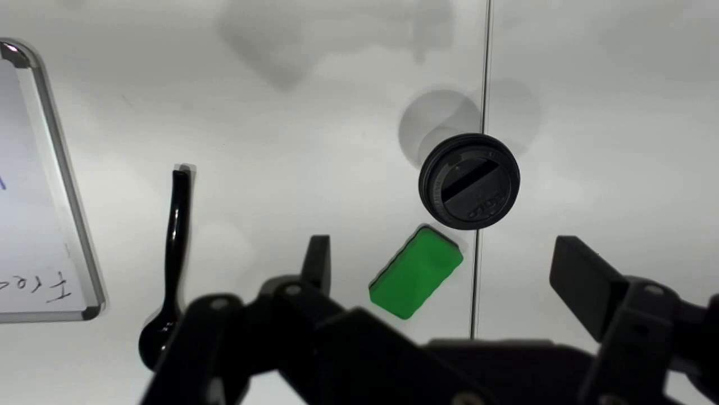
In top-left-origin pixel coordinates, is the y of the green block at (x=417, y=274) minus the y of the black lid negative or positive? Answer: Positive
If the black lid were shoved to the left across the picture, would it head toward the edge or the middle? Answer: The middle
